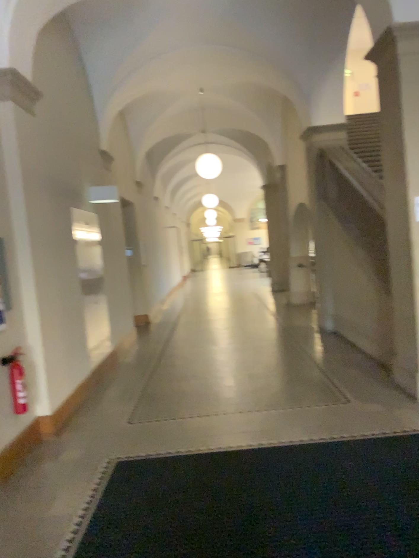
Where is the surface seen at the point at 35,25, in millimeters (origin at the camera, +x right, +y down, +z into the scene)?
(-1647, -2400, 4399)

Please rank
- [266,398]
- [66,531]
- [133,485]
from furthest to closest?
[266,398] > [133,485] > [66,531]

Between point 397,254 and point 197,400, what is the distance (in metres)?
2.42

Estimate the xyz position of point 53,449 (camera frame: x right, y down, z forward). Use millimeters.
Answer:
(-1313, 1434, 3953)

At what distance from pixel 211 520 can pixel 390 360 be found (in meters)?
3.00

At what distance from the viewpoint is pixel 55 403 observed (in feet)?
14.7

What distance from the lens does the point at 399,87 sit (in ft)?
13.4

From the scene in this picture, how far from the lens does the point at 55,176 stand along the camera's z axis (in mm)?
4863

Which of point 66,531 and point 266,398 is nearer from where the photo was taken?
point 66,531

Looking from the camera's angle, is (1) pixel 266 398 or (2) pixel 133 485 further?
(1) pixel 266 398

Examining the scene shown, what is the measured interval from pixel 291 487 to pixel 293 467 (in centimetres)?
26

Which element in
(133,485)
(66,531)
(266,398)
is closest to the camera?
(66,531)

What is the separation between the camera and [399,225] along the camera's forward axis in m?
4.36

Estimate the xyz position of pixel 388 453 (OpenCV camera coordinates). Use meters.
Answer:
(1.24, 1.22, 3.28)

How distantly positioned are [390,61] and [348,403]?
3.09 m

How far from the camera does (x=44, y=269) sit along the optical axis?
14.5 feet

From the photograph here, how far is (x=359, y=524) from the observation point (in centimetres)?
254

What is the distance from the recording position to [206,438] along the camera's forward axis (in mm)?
3843

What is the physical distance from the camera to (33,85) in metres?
4.43

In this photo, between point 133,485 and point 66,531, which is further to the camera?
point 133,485

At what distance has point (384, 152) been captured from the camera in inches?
176

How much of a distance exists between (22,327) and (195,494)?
2.04 meters

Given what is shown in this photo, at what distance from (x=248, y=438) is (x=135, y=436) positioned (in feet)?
3.25
